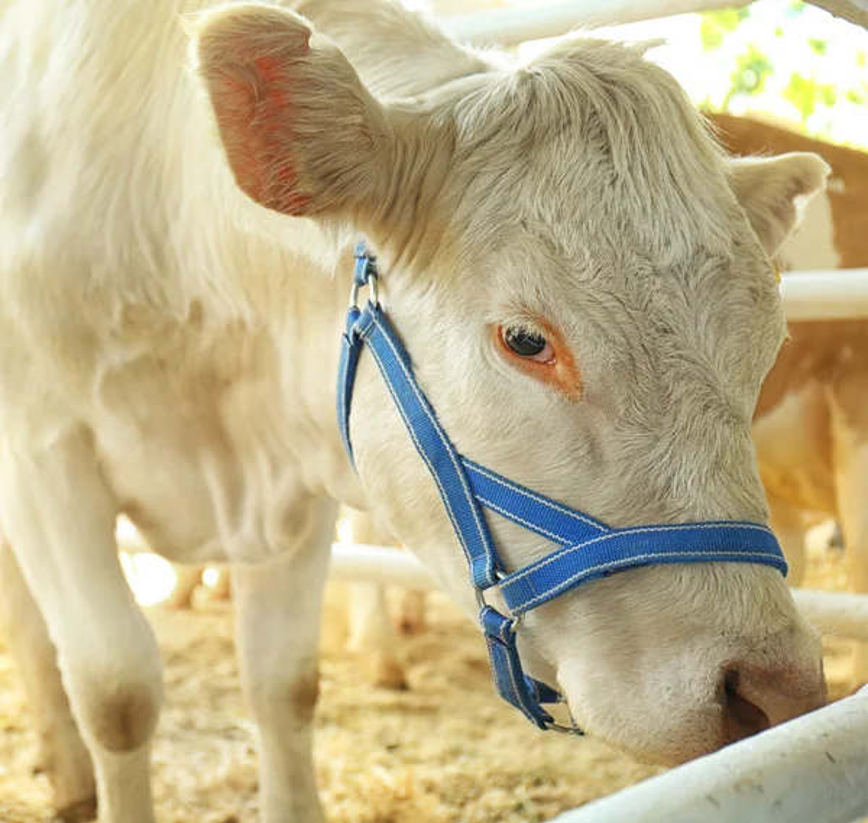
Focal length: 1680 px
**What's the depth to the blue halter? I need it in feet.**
Depth: 4.0 ft.

